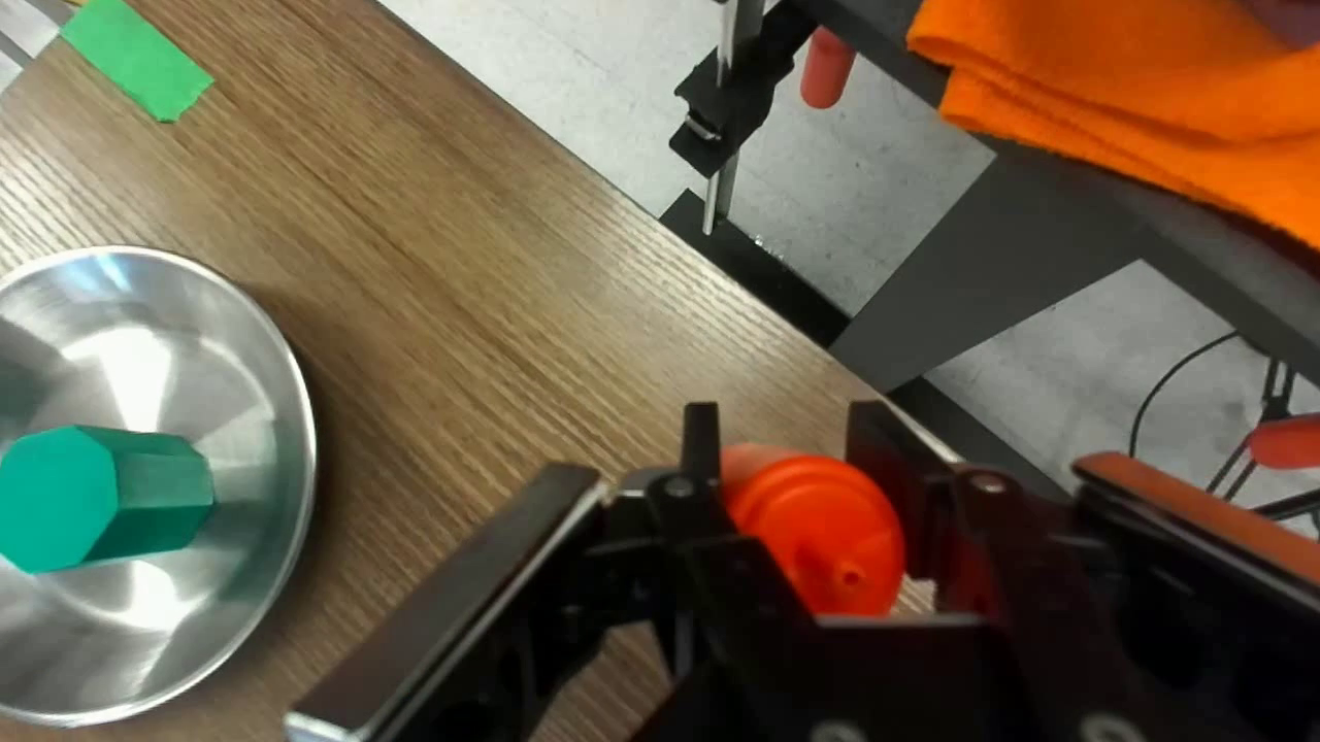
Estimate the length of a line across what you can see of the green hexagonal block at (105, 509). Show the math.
Actual size ≈ 3.8 cm
Edge pixels: (92, 426), (114, 560)
Size in the image = √((114 - 92)² + (560 - 426)²) = 136 px
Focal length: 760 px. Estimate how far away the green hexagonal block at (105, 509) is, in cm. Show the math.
Distance from the camera = focal length · actual size / size in the image = 760 · 3.8 / 136 = 21.2 cm
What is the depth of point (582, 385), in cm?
24.7
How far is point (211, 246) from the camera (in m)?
0.262
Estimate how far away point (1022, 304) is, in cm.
50.7
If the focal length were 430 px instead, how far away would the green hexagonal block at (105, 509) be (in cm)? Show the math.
Distance from the camera = focal length · actual size / size in the image = 430 · 3.8 / 136 = 12.0 cm
